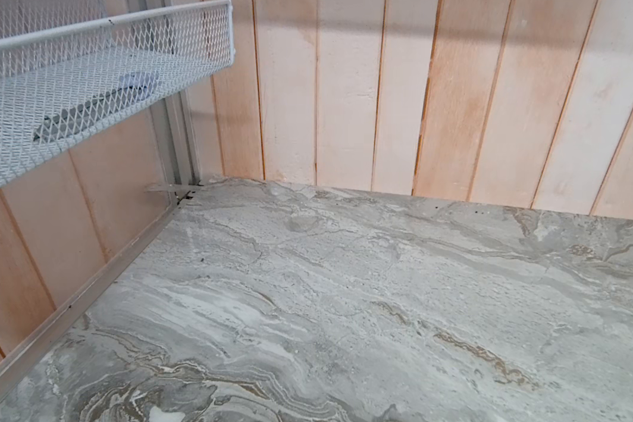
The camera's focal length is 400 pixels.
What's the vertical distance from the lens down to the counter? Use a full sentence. The lens's height over the counter is 0.205 metres.
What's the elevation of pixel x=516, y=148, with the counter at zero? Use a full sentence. Pixel x=516, y=148 is 0.052 metres above the counter.
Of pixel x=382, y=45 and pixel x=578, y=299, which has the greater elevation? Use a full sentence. Of pixel x=382, y=45 and pixel x=578, y=299, pixel x=382, y=45 is higher.
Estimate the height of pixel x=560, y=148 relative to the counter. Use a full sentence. Relative to the counter, the height of pixel x=560, y=148 is 0.056 metres.
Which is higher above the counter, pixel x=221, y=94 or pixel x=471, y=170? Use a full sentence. Of pixel x=221, y=94 and pixel x=471, y=170, pixel x=221, y=94 is higher.
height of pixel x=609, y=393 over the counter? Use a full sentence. Relative to the counter, the height of pixel x=609, y=393 is 0.000 metres.
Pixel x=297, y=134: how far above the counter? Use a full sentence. Relative to the counter, the height of pixel x=297, y=134 is 0.047 metres.
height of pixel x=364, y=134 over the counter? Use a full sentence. Relative to the counter, the height of pixel x=364, y=134 is 0.053 metres.
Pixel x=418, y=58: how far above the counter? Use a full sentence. Measured up from the counter, pixel x=418, y=58 is at 0.126 metres.
